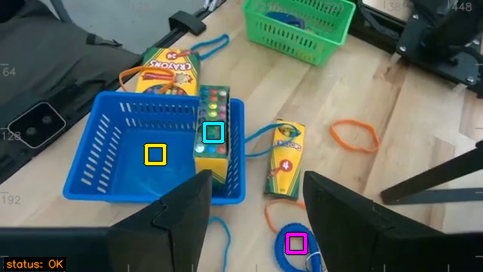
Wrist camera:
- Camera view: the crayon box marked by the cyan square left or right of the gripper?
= left
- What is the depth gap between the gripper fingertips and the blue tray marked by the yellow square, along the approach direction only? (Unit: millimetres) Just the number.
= 164
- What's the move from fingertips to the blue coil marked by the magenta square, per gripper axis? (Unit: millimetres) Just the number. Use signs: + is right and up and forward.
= (49, -136, 102)
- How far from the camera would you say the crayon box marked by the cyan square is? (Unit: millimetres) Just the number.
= 193
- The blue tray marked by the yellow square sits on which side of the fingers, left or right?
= left
